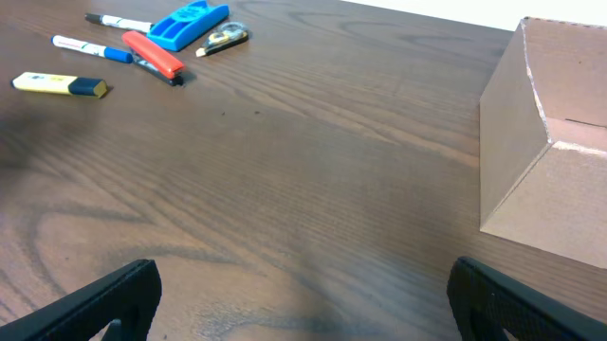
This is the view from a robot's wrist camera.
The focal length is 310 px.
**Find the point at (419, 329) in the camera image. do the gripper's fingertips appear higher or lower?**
In the camera image, the gripper's fingertips appear higher than the point at (419, 329).

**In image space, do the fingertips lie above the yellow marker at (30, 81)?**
No.

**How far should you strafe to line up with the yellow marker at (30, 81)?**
It comes to 32.5 cm to the left.

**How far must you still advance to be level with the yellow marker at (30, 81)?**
30.1 cm forward.

